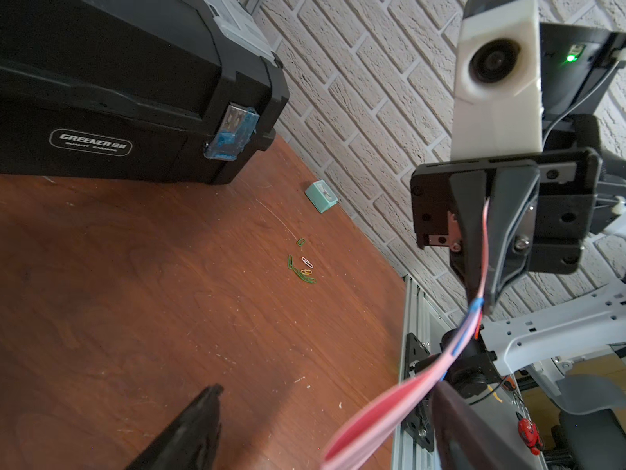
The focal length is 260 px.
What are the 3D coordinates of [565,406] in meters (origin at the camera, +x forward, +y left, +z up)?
(1.115, -1.157, -0.733)

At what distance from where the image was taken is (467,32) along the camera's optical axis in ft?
0.461

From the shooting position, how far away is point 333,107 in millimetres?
639

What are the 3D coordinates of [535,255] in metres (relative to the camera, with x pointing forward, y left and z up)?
(0.161, -0.144, -0.012)

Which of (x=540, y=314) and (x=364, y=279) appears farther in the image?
(x=364, y=279)

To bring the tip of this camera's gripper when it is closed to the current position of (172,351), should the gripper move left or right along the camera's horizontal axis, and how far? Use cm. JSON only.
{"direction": "left", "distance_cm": 13.7}

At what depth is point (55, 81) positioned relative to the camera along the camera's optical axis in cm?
20.2

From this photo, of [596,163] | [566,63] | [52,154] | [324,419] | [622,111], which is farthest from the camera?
[622,111]

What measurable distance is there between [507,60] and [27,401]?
353 mm

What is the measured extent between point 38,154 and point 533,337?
60.2 centimetres

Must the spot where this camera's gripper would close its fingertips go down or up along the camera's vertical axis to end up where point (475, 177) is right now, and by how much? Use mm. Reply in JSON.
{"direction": "up", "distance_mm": 85}

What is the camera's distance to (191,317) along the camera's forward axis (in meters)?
0.282

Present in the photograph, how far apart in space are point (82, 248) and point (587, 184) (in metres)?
0.388

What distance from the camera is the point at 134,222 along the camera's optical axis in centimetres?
29.9

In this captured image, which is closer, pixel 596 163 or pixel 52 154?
pixel 596 163

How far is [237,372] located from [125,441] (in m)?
0.100

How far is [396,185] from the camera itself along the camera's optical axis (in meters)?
0.650

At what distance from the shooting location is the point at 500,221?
0.443ft

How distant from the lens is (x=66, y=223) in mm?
258

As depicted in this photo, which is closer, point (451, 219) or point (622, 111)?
point (451, 219)

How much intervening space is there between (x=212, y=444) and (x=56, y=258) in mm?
243

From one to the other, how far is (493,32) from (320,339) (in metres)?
0.355

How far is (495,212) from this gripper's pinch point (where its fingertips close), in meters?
0.122

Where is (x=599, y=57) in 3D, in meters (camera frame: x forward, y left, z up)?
(0.176, -0.201, 0.116)

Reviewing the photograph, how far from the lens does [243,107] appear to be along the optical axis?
0.308m

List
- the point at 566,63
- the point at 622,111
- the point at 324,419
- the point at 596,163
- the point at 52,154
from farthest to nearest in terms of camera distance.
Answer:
the point at 622,111, the point at 324,419, the point at 52,154, the point at 566,63, the point at 596,163

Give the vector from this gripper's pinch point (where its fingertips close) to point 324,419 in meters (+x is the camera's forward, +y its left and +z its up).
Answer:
(0.221, -0.010, -0.157)
